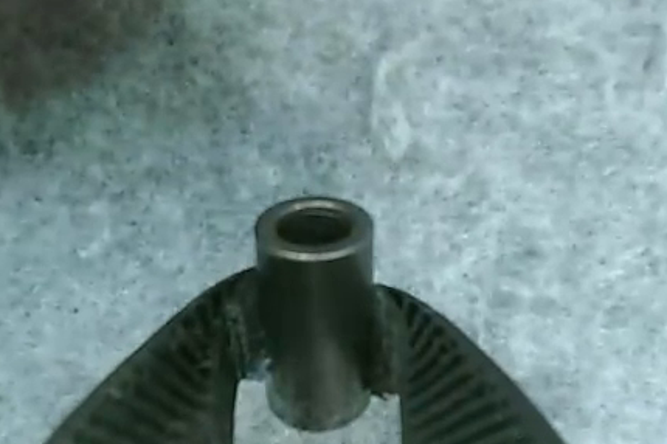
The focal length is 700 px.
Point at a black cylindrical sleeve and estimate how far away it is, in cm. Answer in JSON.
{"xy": [315, 303], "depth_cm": 10.8}
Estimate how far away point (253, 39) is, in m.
0.142
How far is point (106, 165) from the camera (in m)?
0.149
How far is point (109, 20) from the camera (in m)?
0.145
